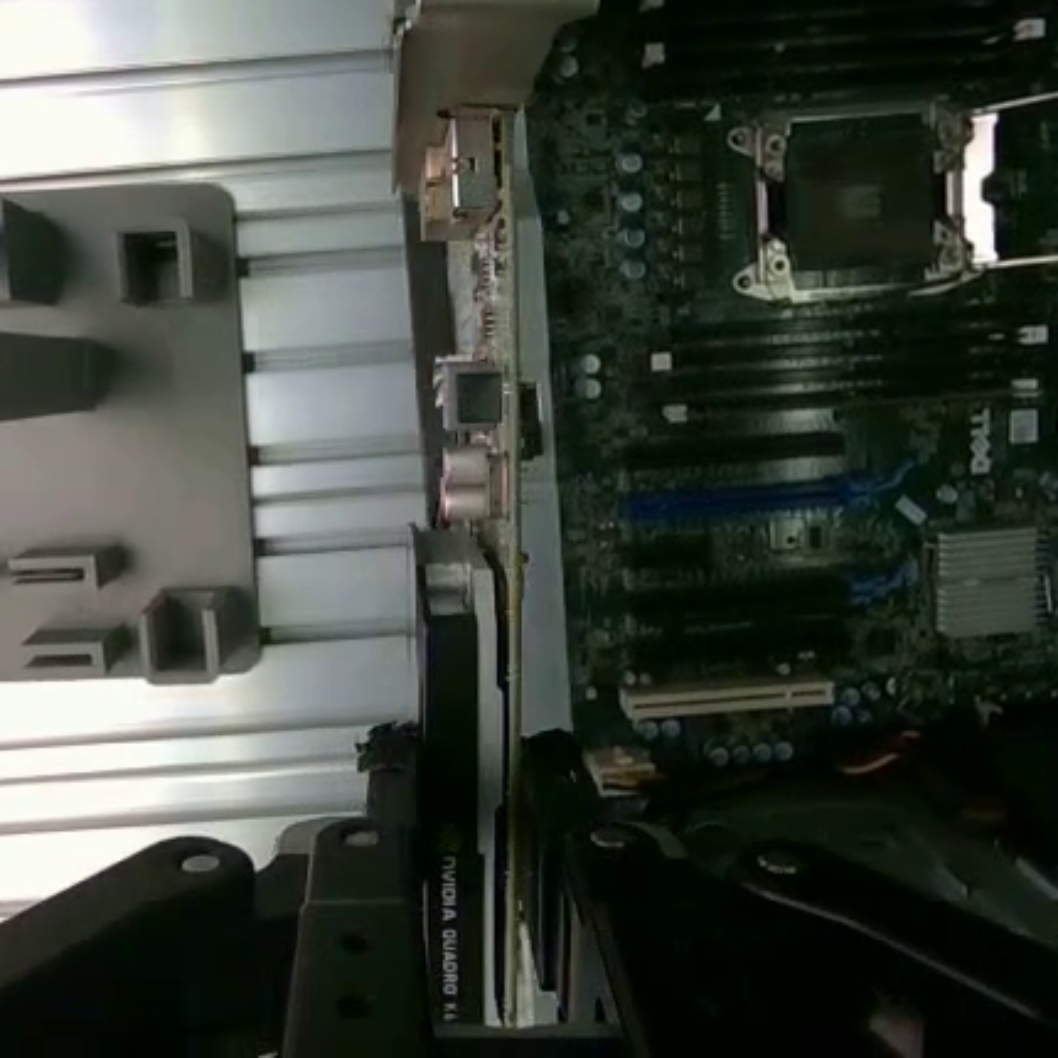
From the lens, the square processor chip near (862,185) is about 383 mm away.
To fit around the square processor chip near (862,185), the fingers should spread 61 mm.
